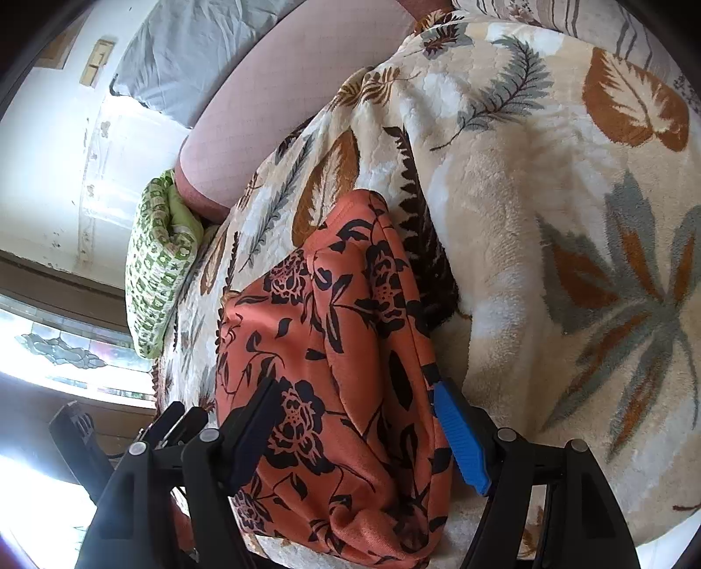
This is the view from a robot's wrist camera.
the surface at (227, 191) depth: 21.8 in
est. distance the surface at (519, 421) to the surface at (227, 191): 26.9 in
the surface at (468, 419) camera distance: 3.4 in
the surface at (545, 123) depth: 5.2 in
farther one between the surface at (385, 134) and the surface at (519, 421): the surface at (385, 134)
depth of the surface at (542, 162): 5.1 in
